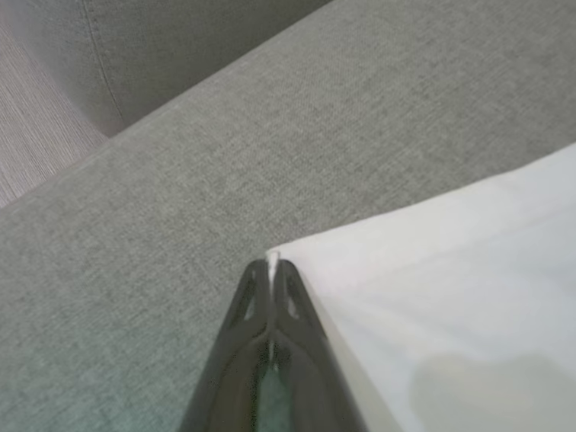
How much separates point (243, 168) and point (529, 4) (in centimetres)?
11.9

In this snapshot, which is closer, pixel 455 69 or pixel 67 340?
pixel 67 340

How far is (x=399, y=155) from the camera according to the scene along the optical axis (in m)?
0.114

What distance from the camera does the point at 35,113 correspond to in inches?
19.31

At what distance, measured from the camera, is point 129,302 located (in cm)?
9.4

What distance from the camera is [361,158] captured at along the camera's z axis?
113 millimetres

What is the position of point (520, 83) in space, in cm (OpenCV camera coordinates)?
(7.3, -4.2, 12.1)

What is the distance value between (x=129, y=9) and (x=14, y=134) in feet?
1.208

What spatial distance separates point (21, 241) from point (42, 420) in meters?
0.054

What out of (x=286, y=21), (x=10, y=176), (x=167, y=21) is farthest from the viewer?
(x=10, y=176)

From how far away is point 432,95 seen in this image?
0.396ft

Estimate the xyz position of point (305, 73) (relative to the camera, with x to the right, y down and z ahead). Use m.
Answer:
(0.006, -0.048, 0.129)

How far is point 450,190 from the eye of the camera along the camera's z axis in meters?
0.110

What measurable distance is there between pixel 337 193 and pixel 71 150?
48.0 cm

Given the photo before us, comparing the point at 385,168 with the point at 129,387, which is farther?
the point at 385,168

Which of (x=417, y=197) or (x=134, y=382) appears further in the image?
(x=417, y=197)

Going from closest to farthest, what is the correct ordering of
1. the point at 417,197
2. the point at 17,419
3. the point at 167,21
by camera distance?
the point at 17,419, the point at 417,197, the point at 167,21

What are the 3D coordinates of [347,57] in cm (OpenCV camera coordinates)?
(2.0, -5.4, 13.1)

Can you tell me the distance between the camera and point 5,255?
0.106 meters

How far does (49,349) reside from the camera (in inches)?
3.53

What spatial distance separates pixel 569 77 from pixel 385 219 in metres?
0.077

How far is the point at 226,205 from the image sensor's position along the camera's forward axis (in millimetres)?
107

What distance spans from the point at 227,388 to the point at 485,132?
0.337 ft
